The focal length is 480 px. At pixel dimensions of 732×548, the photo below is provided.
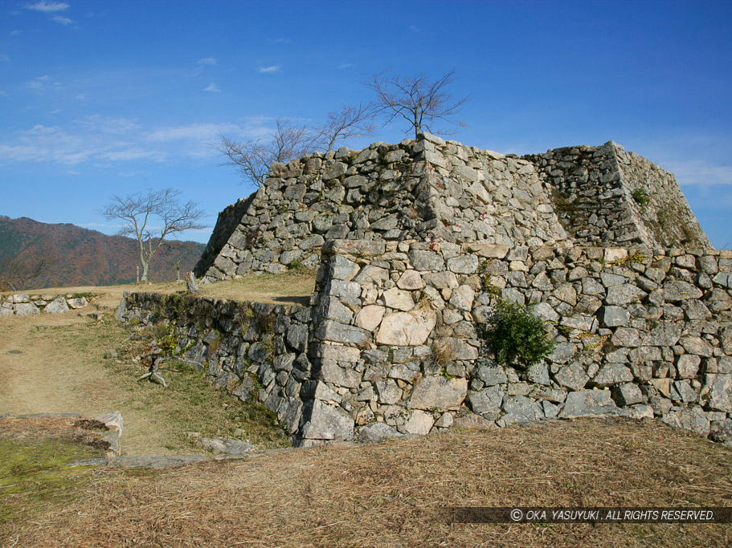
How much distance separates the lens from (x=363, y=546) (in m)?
3.35

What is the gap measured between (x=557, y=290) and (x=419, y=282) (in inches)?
85.2

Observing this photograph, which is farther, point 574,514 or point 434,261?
point 434,261

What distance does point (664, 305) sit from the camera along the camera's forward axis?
764 centimetres

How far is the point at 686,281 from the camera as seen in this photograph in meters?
7.75

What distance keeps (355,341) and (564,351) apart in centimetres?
314

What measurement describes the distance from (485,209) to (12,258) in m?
38.7

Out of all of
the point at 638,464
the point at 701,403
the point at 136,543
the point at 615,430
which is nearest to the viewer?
the point at 136,543

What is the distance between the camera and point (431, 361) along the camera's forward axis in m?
7.07

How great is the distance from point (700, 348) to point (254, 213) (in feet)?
41.4

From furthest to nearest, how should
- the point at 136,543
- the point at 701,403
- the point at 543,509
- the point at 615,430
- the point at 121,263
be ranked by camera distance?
1. the point at 121,263
2. the point at 701,403
3. the point at 615,430
4. the point at 543,509
5. the point at 136,543

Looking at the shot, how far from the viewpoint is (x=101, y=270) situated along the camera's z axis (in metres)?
46.9

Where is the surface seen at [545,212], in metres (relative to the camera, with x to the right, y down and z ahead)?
(5.61, -1.94, 15.19)

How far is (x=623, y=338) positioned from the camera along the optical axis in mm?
7412

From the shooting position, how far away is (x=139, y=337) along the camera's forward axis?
38.4 ft

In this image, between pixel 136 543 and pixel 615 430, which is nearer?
pixel 136 543

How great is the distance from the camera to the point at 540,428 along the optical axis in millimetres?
6318

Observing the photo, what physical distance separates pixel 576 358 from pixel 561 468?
2.89 meters

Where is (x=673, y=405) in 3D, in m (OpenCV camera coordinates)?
(4.55, 1.95, 7.27)

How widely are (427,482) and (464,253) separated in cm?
423

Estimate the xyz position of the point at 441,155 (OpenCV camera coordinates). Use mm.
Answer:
(2065, -3267, 13236)

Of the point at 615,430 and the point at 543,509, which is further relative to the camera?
the point at 615,430

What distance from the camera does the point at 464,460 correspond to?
503cm
